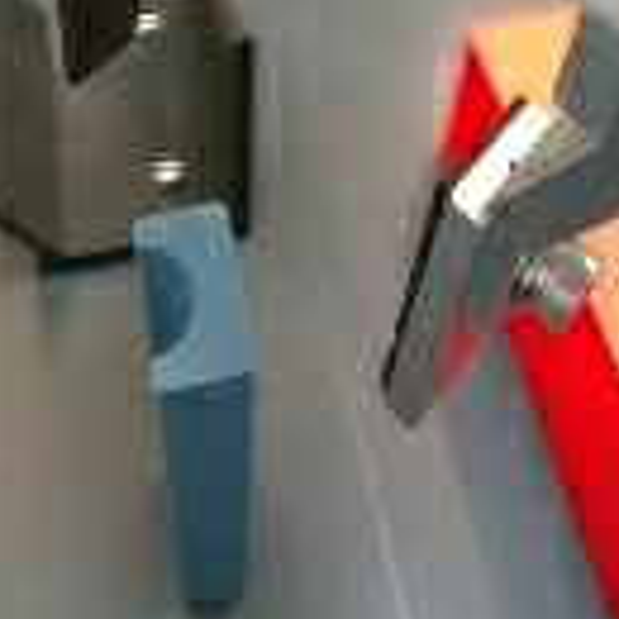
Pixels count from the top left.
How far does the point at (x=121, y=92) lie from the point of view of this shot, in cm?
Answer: 33.4 cm
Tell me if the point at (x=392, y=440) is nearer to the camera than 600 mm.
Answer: Yes
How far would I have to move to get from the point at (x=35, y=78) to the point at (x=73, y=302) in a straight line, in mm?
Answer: 88 mm
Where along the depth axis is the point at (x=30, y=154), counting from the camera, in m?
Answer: 0.297 m
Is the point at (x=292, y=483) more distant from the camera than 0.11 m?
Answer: Yes
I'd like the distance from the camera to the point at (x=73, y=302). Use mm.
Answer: 288 mm
